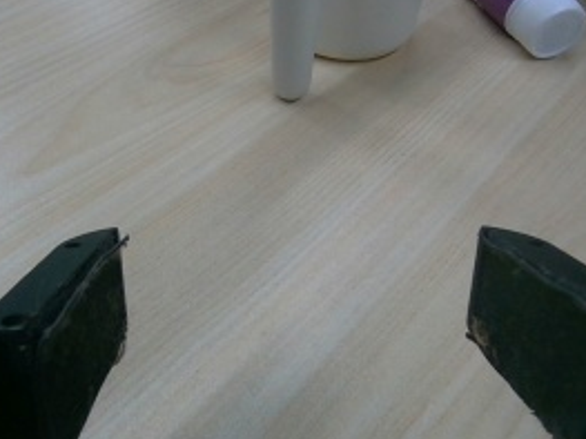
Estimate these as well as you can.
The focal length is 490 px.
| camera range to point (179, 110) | 21.2 centimetres |
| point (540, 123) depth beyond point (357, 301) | 6.2 centimetres |
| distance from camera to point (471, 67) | 24.4 centimetres |
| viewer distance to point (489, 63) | 24.8 centimetres |
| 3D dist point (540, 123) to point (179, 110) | 15.9 centimetres |
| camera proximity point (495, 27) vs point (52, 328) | point (52, 328) |
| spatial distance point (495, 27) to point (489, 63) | 3.6 centimetres |
